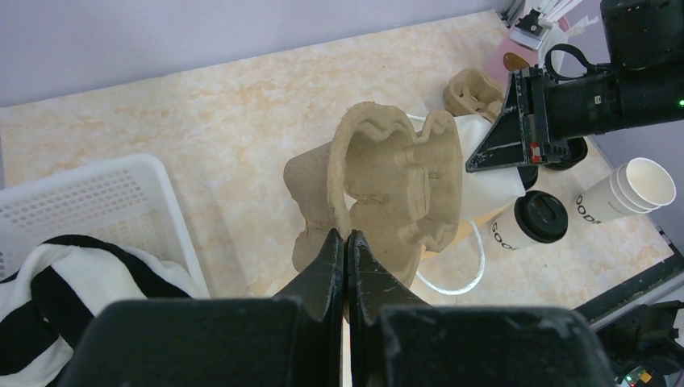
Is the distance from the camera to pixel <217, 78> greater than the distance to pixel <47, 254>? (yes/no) Yes.
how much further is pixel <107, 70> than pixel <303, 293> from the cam Approx. 55 cm.
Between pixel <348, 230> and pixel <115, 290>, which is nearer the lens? Pixel <348, 230>.
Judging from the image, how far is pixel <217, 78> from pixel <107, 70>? Approx. 19 cm.
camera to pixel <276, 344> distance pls Approx. 3 cm.
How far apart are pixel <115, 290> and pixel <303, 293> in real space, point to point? Approx. 42 cm.
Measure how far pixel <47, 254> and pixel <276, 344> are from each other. Approx. 52 cm.
